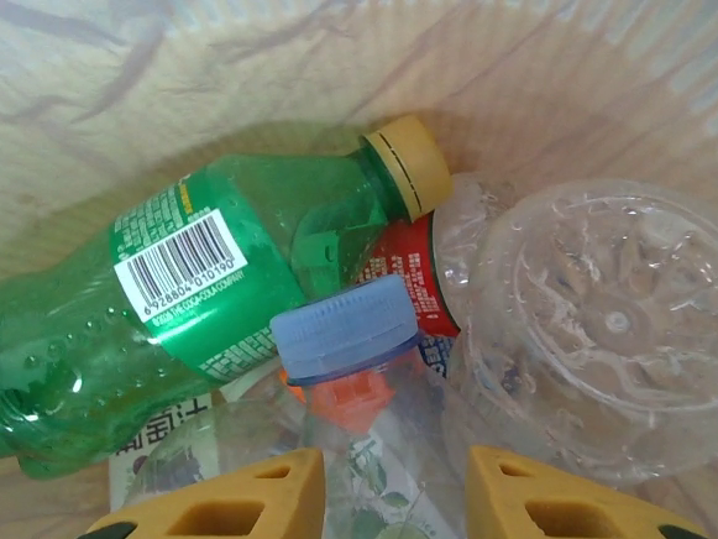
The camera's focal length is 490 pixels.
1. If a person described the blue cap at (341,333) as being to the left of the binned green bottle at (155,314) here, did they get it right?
no
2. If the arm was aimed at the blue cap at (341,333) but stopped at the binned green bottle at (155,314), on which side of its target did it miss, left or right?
left
